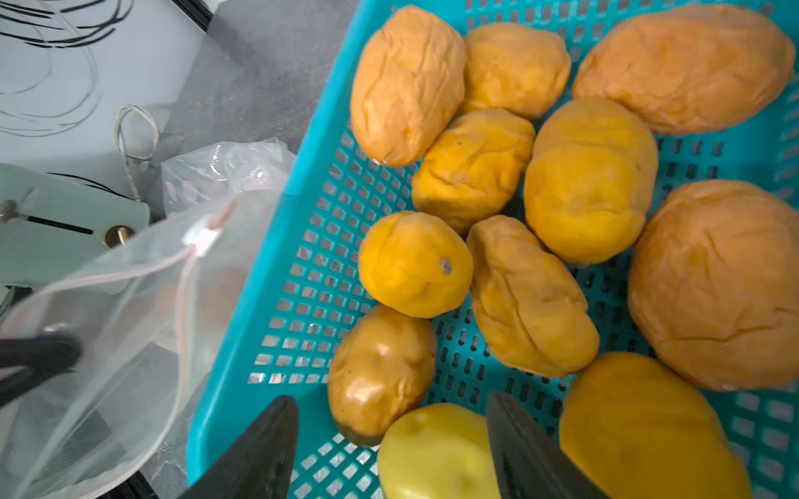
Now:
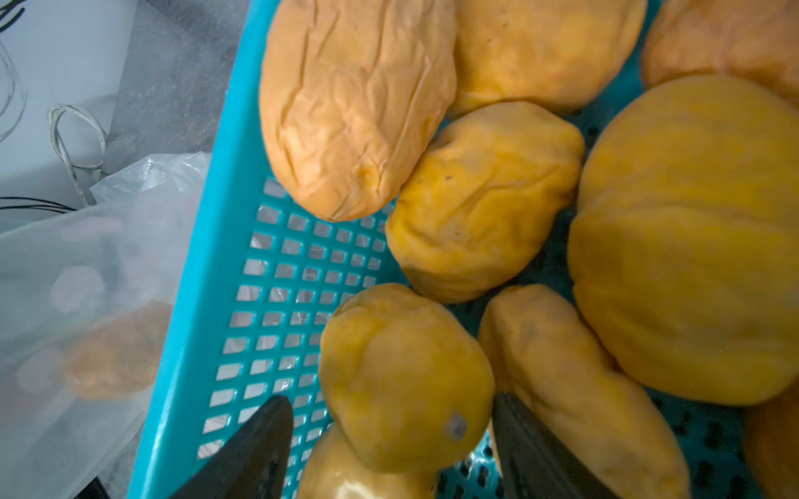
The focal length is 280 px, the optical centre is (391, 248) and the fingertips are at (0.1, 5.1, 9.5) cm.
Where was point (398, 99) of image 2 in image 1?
[430, 90]
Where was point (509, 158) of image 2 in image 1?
[495, 134]
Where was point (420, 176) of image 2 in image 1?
[441, 143]
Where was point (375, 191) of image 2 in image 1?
[411, 144]
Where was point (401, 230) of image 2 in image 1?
[427, 176]
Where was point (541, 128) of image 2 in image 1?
[512, 119]
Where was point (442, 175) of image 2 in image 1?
[455, 142]
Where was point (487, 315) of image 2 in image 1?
[471, 232]
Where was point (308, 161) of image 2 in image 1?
[377, 119]
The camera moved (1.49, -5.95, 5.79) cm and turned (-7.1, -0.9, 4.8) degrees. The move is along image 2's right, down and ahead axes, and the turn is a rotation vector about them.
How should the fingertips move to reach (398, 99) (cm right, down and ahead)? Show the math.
In image 1: (430, 90)
Lens distortion: small, but non-square pixels can throw off triangulation
Depth ≈ 8.7 cm
Right of the camera ≈ 0.2 cm
Down from the camera ≈ -4.3 cm
Offset = (right, down, depth) - fingertips = (0.2, -4.3, 8.7) - (0.1, 5.1, 9.5) = (0.1, -9.4, -0.8) cm
Would the fingertips close on that exact spot? no
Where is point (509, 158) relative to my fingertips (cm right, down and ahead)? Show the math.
In image 1: (495, 134)
Lens distortion: small, but non-square pixels can throw off triangulation
Depth ≈ 10.1 cm
Right of the camera ≈ 4.2 cm
Down from the camera ≈ -3.0 cm
Offset = (right, down, depth) - fingertips = (4.2, -3.0, 10.1) - (0.1, 5.1, 9.5) = (4.1, -8.1, 0.6) cm
Would the fingertips close on that exact spot? no
